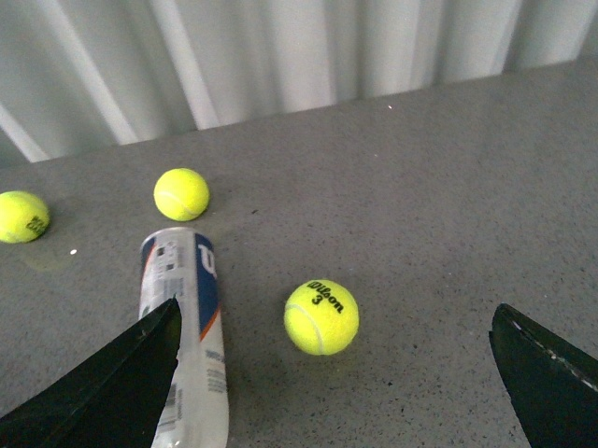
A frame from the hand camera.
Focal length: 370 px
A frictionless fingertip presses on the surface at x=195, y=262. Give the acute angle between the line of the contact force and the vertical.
43 degrees
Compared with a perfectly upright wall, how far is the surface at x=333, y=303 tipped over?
72 degrees
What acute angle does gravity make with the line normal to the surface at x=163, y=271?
5 degrees
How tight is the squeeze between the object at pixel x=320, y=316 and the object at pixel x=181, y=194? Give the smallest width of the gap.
193 mm
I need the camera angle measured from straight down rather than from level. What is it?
44 degrees
